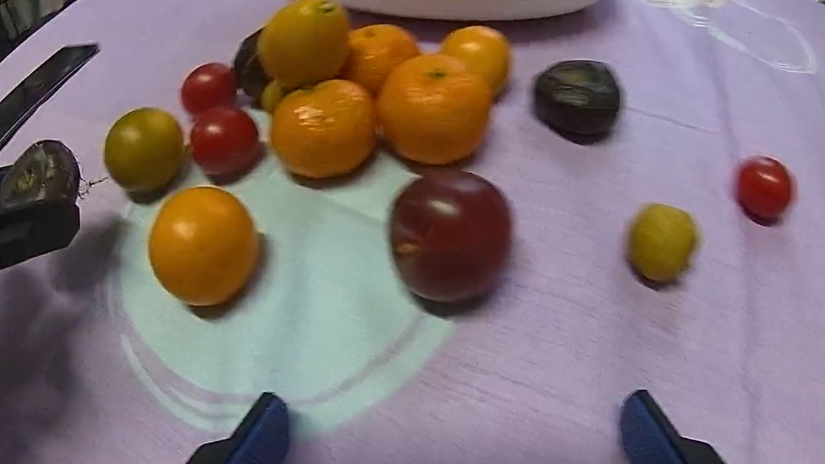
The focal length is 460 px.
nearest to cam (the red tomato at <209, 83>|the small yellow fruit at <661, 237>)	small yellow fruit
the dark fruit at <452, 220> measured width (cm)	3.5
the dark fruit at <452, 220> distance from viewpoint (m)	0.125
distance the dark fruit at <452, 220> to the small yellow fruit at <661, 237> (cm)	7.2
